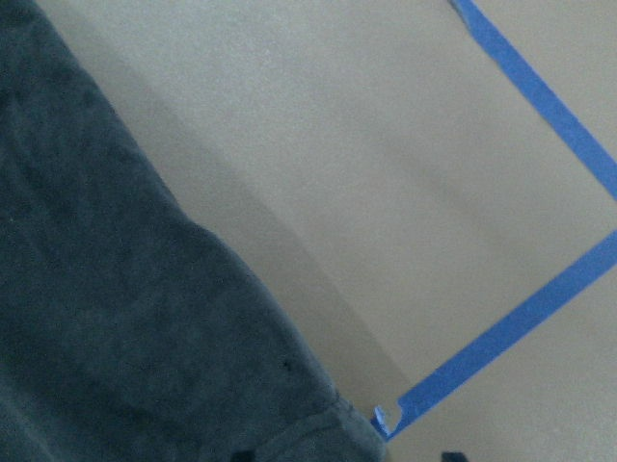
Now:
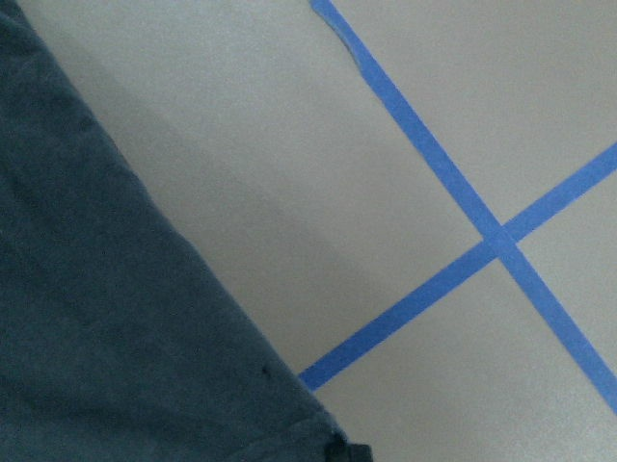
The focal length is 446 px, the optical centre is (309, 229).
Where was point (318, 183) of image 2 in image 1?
[425, 160]
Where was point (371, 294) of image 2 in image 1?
[496, 287]
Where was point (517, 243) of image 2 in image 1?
out of view
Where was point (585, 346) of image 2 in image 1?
out of view
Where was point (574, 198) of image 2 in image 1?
out of view
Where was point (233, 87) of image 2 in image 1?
[321, 57]
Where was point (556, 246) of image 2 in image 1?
out of view
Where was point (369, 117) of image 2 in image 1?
[480, 83]
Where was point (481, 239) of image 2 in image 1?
out of view
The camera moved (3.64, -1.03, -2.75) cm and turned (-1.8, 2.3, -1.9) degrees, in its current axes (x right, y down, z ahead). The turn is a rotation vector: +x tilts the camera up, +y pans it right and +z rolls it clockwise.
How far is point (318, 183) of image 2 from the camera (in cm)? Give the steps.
Same point in image 1: (425, 160)
Lens distortion: small
Corrected for the turn = (425, 160) rotated by (1.8, -2.3, 1.9) degrees = (409, 150)
Shift in x = 409 - 318 = 91 px
Pixels from centre = 409 - 309 = 100 px
Depth = (focal length * move right - pixels from centre * move ahead) / shift = (446 * 3.64 - 100 * (-2.75)) / 91 = (1623.44 - (-275)) / 91 = 1898.44 / 91 = 20.9 cm
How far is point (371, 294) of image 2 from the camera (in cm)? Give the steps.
Same point in image 1: (496, 287)
Lens distortion: small
Corrected for the turn = (496, 287) rotated by (1.8, -2.3, 1.9) degrees = (473, 278)
Shift in x = 473 - 371 = 102 px
Pixels from centre = 473 - 309 = 164 px
Depth = (focal length * move right - pixels from centre * move ahead) / shift = (446 * 3.64 - 164 * (-2.75)) / 102 = (1623.44 - (-451)) / 102 = 2074.44 / 102 = 20.3 cm
